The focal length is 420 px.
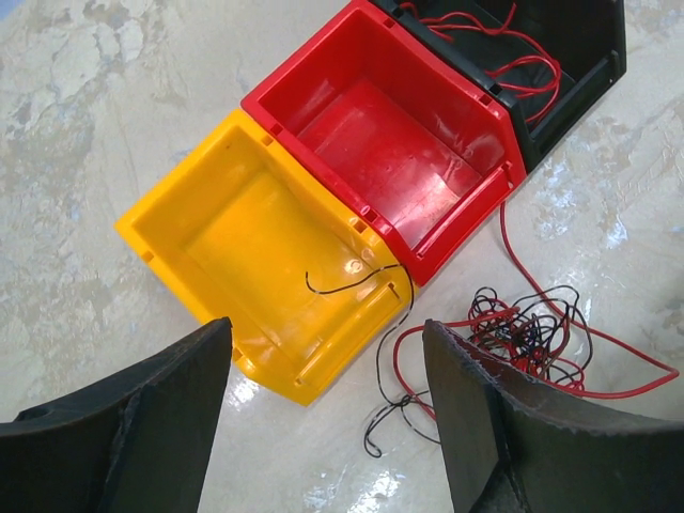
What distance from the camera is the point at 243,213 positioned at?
35.4 centimetres

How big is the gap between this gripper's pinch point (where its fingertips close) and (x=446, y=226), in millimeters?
178

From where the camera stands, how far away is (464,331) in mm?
327

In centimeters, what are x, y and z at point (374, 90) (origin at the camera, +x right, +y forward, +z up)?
(2.3, 36.5, 14.9)

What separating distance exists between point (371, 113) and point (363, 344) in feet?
0.650

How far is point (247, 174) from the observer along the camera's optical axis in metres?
0.344

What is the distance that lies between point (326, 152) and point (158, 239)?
0.153 meters

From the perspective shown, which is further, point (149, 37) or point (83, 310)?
point (149, 37)

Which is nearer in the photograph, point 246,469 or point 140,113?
point 246,469

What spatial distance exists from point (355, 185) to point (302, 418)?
0.194 meters

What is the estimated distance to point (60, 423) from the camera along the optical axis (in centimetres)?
6.2

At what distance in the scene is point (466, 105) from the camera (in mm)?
289

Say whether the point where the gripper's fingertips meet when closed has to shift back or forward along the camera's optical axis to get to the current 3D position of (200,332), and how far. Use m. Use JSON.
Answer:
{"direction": "back", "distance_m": 0.023}

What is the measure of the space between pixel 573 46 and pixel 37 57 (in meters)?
0.484

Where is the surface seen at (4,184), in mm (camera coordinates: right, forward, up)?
(-313, 374, 69)

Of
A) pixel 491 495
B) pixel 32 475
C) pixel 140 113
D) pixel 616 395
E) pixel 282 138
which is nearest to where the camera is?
pixel 32 475

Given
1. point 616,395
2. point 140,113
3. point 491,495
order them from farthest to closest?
point 140,113
point 616,395
point 491,495

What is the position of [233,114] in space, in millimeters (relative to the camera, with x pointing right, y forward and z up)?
(-80, 287, 100)

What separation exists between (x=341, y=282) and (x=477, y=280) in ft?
0.361

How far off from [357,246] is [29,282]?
291 millimetres

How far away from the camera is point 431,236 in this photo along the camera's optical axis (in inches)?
11.81

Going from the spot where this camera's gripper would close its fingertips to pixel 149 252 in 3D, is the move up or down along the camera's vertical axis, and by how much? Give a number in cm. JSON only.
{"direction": "up", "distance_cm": 2.9}

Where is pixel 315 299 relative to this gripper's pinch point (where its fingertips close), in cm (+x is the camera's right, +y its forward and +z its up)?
(-1.9, 19.1, -0.8)

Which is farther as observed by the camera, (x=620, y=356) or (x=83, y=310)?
(x=83, y=310)

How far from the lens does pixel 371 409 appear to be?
0.324 metres

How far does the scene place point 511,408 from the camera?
0.241 feet

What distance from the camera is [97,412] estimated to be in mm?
70
